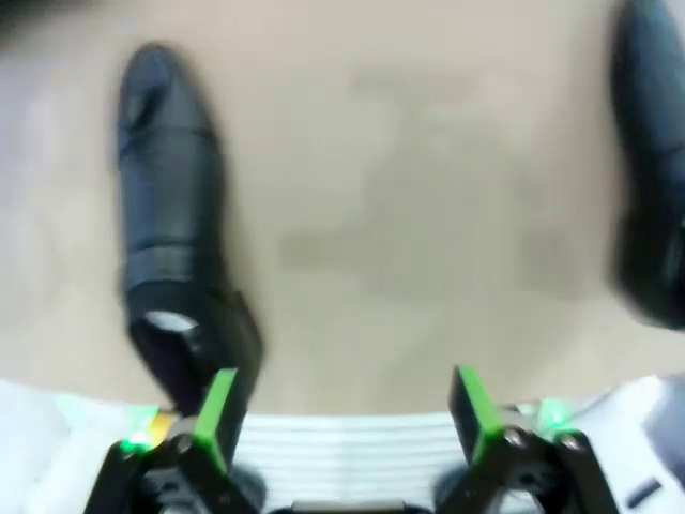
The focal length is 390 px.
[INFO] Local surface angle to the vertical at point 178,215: 49°
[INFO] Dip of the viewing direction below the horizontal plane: 69°
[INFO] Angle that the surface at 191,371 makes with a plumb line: 76°
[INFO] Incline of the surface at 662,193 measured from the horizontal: 83°
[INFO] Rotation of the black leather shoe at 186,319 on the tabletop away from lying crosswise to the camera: 80°
